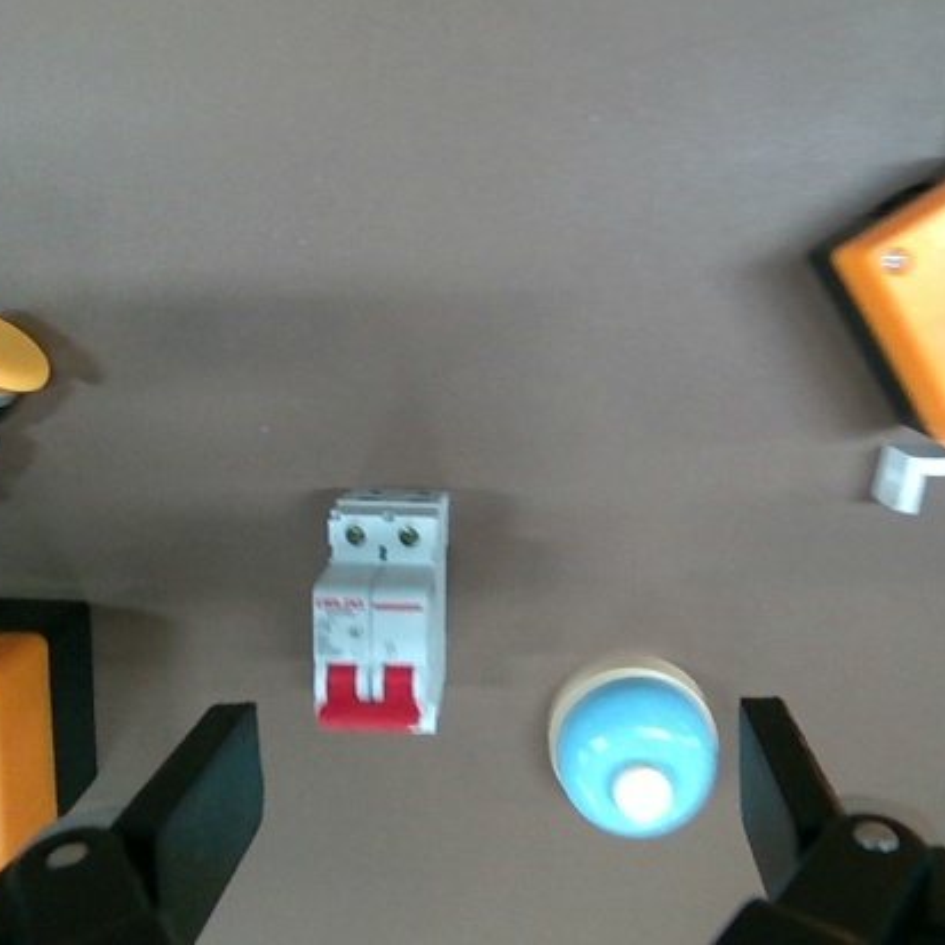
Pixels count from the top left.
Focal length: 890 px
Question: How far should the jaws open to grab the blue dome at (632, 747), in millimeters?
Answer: 63 millimeters

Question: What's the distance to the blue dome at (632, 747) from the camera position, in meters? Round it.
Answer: 0.31 meters

